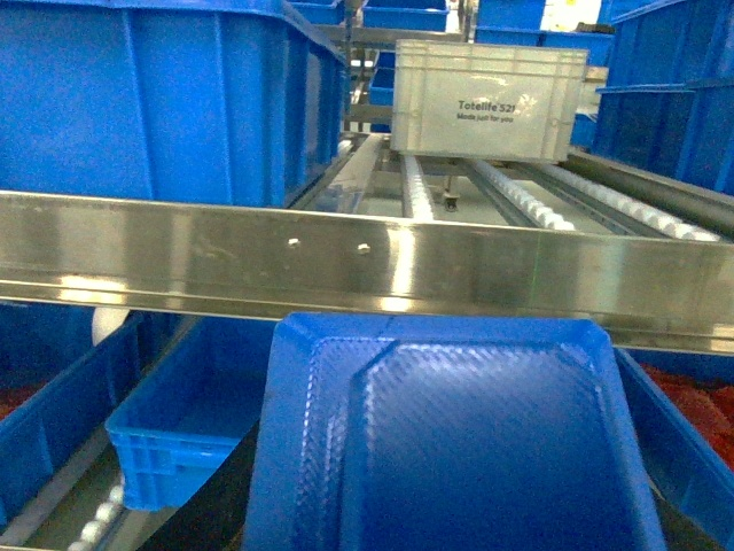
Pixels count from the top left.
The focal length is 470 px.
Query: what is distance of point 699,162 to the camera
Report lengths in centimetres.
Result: It's 73 cm away.
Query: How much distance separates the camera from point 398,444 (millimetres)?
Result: 68 mm from the camera.
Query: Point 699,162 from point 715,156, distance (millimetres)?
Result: My estimate is 35 mm.
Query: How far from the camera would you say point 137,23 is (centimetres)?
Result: Estimated at 32 cm.
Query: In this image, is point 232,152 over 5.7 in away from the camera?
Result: yes
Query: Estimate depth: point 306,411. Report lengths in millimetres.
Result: It's about 72 mm away.
